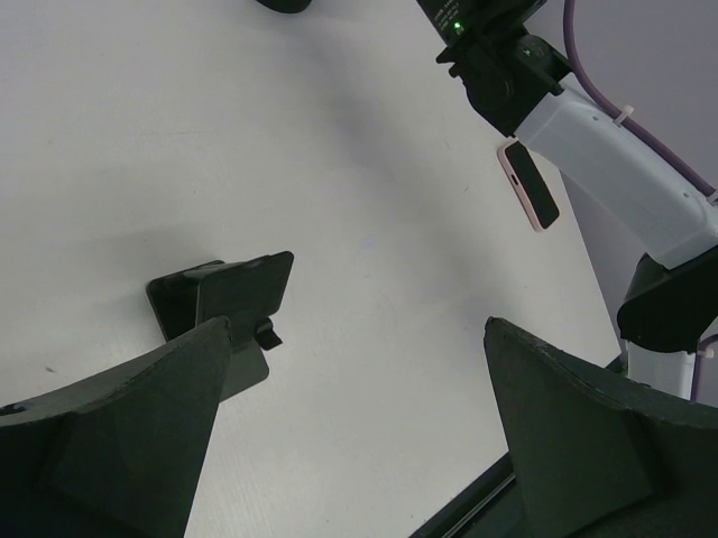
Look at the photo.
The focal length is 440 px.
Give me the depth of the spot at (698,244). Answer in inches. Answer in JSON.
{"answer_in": 13.7}

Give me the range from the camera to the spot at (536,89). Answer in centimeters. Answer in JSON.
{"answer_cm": 34.9}

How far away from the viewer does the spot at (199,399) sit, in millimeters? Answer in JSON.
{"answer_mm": 121}

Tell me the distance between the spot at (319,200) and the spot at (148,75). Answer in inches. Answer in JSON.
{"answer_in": 7.6}

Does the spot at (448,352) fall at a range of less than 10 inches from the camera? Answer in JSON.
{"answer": false}

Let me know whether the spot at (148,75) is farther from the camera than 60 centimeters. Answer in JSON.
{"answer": false}

